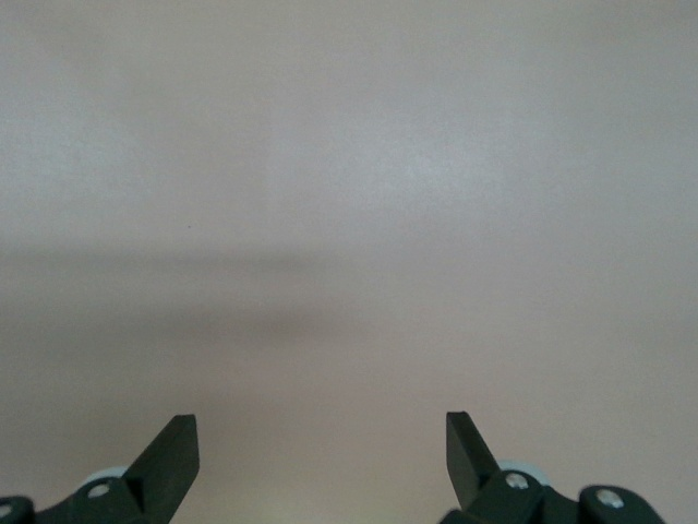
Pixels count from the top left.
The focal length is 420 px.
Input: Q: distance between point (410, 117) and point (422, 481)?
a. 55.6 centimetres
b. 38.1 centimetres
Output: a
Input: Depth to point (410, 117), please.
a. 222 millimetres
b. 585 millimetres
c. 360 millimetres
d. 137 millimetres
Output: b
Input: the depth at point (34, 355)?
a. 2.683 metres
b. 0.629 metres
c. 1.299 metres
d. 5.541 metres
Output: b
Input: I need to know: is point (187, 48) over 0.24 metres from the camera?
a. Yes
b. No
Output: a
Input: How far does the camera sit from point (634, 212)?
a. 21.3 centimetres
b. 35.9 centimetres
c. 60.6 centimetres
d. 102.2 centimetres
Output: c
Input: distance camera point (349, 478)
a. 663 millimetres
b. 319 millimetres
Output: a
